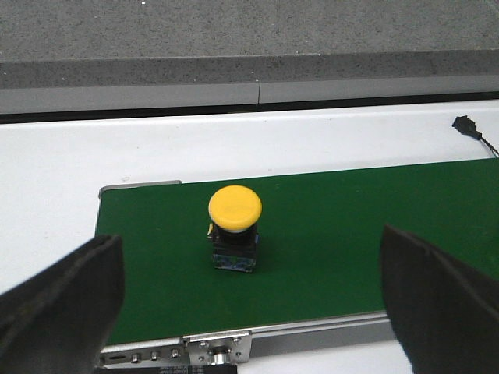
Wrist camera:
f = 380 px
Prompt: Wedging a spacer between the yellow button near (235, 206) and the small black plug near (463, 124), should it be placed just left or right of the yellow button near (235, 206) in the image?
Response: Right

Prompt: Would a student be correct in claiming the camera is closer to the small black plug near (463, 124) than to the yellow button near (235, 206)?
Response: No

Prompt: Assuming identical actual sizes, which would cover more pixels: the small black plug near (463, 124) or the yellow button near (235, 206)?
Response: The yellow button

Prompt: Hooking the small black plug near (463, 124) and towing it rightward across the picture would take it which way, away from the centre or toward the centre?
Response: Away from the centre

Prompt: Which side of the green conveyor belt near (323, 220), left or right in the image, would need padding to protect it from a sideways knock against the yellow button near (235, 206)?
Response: Left

